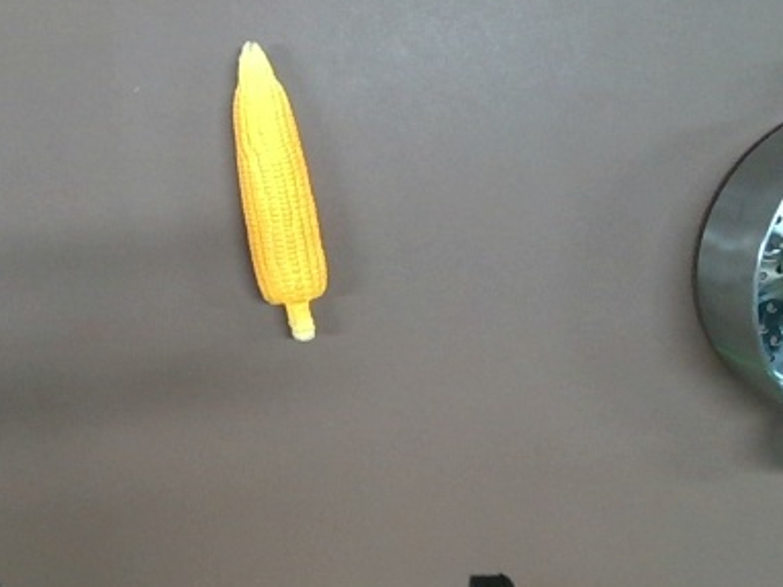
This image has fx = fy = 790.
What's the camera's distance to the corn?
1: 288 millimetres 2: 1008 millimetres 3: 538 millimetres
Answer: 3: 538 millimetres
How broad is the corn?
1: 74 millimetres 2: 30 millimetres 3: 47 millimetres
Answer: 3: 47 millimetres
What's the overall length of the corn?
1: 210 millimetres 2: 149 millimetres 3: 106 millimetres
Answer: 1: 210 millimetres
